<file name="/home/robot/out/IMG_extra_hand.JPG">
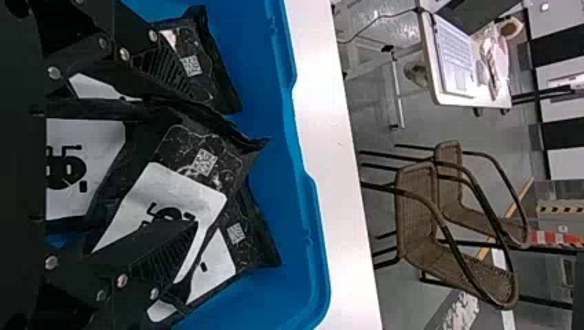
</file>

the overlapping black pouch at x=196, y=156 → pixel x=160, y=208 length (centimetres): 3.9
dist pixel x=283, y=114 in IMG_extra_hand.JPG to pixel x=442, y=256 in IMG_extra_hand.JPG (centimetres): 135.1
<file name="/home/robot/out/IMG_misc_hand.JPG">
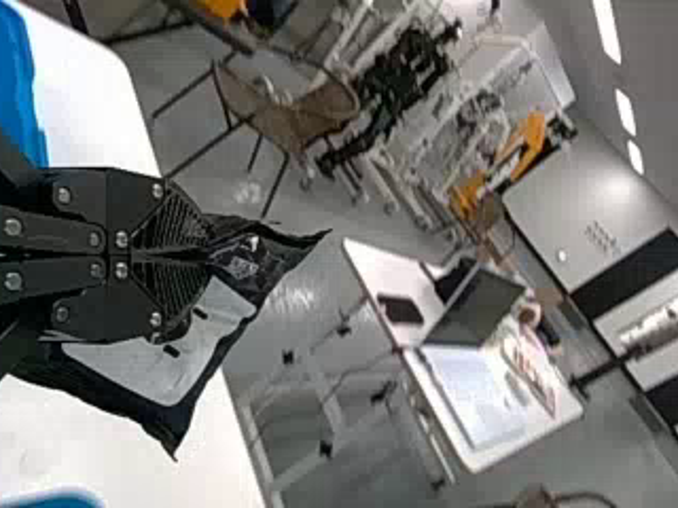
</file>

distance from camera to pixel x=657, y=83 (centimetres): 472.9
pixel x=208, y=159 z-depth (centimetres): 238.8
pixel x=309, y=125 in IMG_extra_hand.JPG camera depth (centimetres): 37.5
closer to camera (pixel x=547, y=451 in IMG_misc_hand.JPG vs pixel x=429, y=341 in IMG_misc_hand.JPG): pixel x=429, y=341 in IMG_misc_hand.JPG
